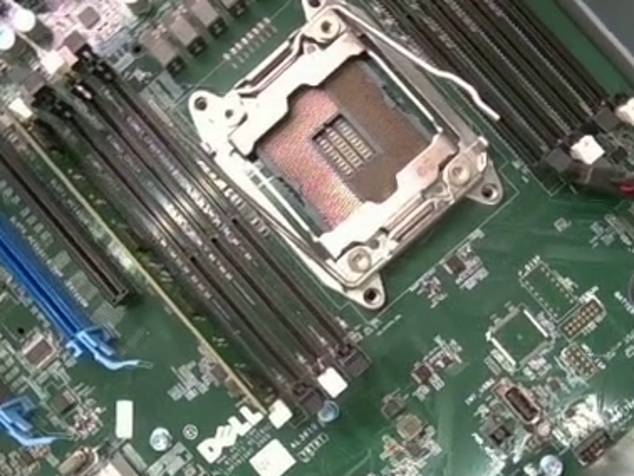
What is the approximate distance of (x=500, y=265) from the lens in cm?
23.6

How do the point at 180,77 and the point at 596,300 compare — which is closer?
the point at 596,300

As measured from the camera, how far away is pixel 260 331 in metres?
0.235

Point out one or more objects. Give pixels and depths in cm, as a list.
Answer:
- green board (539, 250): 23.6 cm
- empty CPU socket (341, 150): 24.4 cm

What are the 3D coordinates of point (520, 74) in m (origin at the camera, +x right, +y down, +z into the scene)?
(0.073, -0.058, 0.241)

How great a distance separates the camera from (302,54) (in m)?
0.247

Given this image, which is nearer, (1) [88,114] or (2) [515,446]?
(2) [515,446]

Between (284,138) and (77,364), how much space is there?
0.114 metres

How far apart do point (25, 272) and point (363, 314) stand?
12.3 centimetres

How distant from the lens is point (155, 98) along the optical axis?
253 millimetres

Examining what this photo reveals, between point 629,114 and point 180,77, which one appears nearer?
point 629,114

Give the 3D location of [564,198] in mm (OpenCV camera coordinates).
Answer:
(89, -14, 237)

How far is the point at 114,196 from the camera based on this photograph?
0.248m

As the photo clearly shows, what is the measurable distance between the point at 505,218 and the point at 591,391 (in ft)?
0.227

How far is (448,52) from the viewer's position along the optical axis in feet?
0.793

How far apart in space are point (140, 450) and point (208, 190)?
0.099 m

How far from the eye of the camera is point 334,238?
0.235 meters

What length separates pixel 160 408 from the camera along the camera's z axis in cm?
24.1
